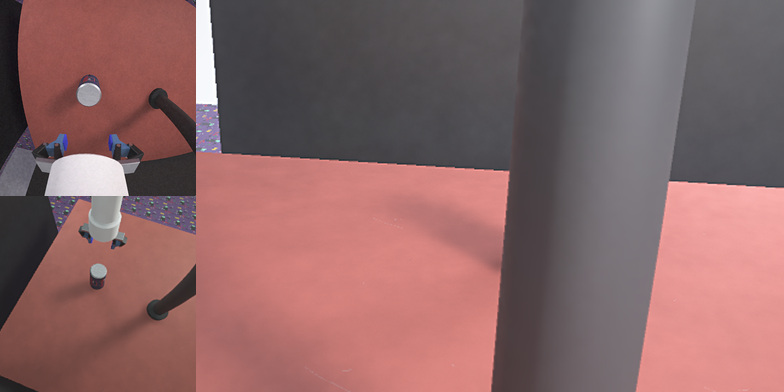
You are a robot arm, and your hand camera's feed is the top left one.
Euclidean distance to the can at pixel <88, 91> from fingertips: 153 mm
